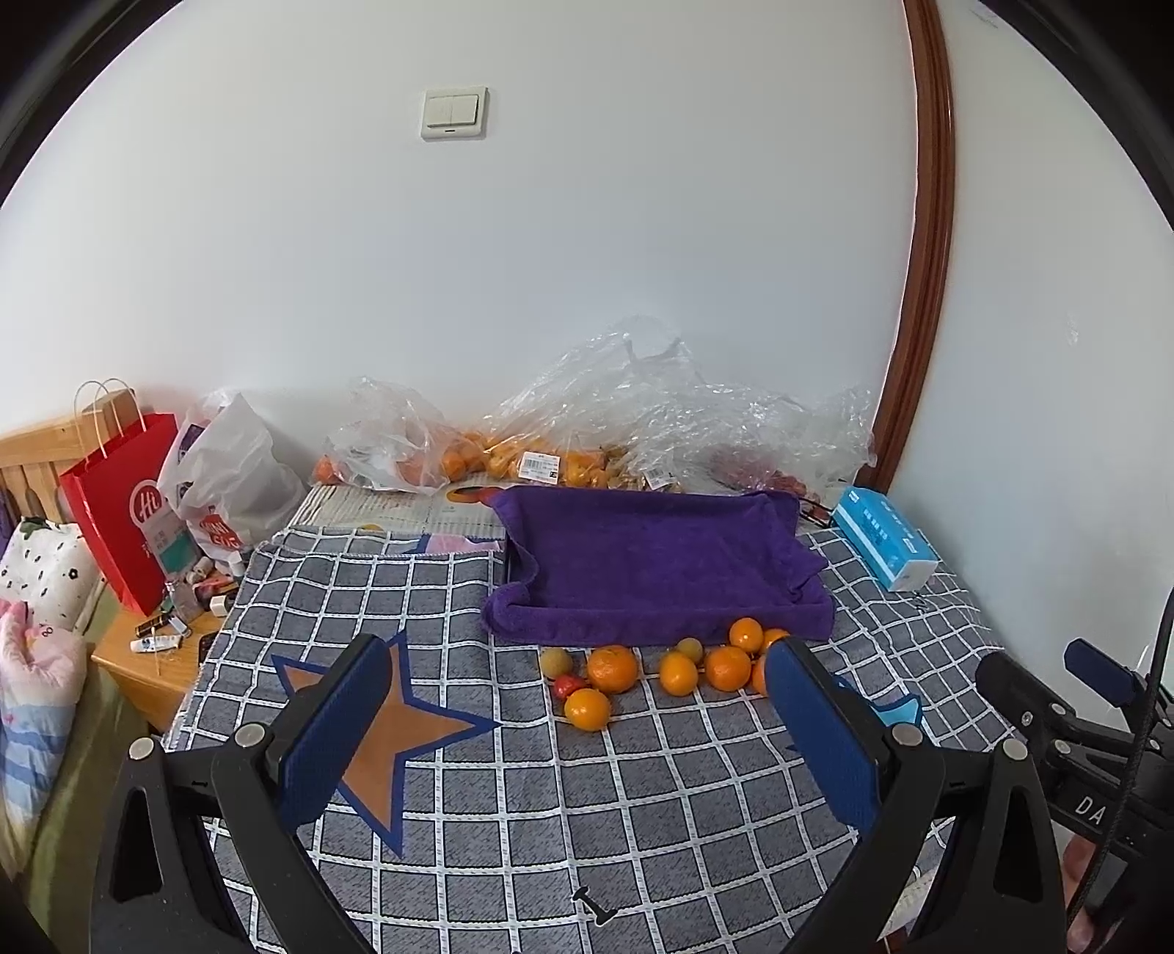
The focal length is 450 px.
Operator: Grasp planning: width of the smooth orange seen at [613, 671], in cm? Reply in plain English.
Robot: In reality, the smooth orange seen at [613, 671] is 4.1 centimeters wide.
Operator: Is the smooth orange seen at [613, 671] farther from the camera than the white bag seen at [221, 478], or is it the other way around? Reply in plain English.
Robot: Measured from the camera, the farther of the smooth orange seen at [613, 671] and the white bag seen at [221, 478] is the white bag.
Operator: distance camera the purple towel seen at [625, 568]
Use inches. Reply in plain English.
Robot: The depth of the purple towel seen at [625, 568] is 18.6 inches.
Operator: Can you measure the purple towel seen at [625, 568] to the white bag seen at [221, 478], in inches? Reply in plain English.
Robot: A straight line from the purple towel seen at [625, 568] to the white bag seen at [221, 478] would be 21.7 inches long.
